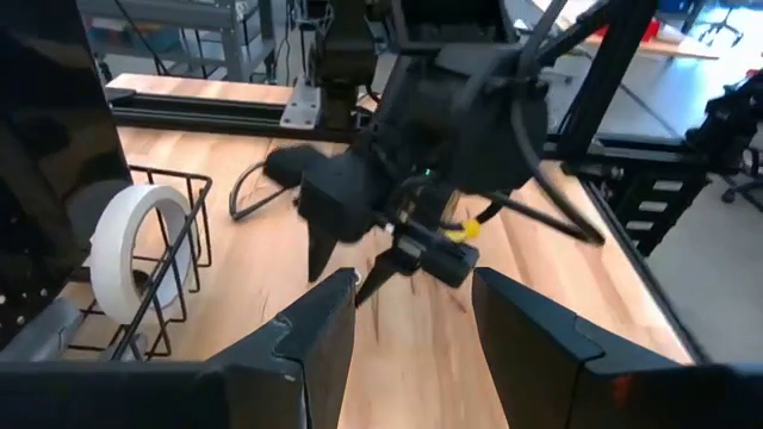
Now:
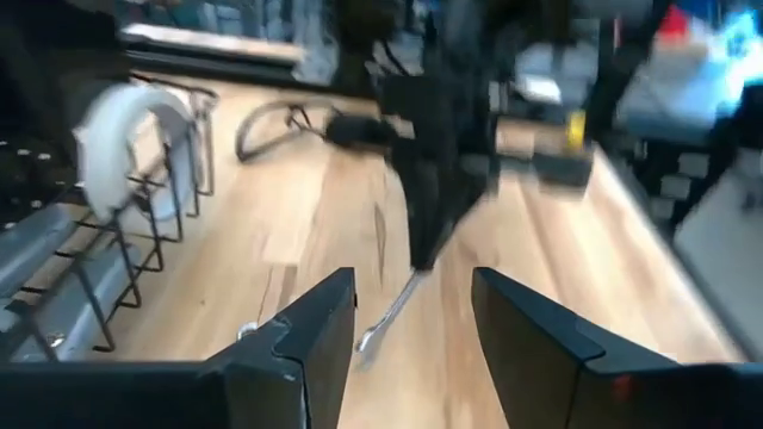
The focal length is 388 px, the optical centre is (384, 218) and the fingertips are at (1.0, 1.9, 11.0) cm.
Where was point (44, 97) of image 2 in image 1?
[59, 221]
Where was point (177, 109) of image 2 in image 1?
[176, 200]
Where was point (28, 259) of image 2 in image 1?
[45, 359]
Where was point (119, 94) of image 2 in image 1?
[123, 198]
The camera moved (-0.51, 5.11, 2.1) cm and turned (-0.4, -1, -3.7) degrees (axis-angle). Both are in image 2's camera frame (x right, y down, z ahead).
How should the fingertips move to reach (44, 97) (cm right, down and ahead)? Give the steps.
Match in image 1: (59, 221)
Lens distortion: small
Without the rotation = (59, 221) rotated by (0.4, 1, 3.7) degrees = (71, 198)
Disparity in y = 198 − 97 = 101 px
Pixels from centre = 198 − 218 = -20 px
Depth = (focal length × move down − pixels from centre × move ahead) / disparity = (388 × 5.11 − (-20) × 2.1) / 101 = (1982.68 − (-42)) / 101 = 2024.68 / 101 = 20.0 cm
Right of the camera ≈ -17.8 cm
Down from the camera ≈ -6.4 cm
Offset = (right, down, depth) − fingertips = (-17.8, -6.4, 20.0) − (1.0, 1.9, 11.0) = (-18.8, -8.3, 9.0) cm
Between the fingers? no
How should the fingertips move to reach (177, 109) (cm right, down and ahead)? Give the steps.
Match in image 1: (176, 200)
Lens distortion: small
Without the rotation = (176, 200) rotated by (0.4, 1, 3.7) degrees = (186, 184)
Disparity in y = 184 − 109 = 75 px
Pixels from centre = 184 − 218 = -34 px
Depth = (focal length × move down − pixels from centre × move ahead) / disparity = (388 × 5.11 − (-34) × 2.1) / 75 = (1982.68 − (-71.4)) / 75 = 2054.08 / 75 = 27.4 cm
Right of the camera ≈ -14.9 cm
Down from the camera ≈ -7.8 cm
Offset = (right, down, depth) − fingertips = (-14.9, -7.8, 27.4) − (1.0, 1.9, 11.0) = (-15.9, -9.7, 16.4) cm
Between the fingers? no
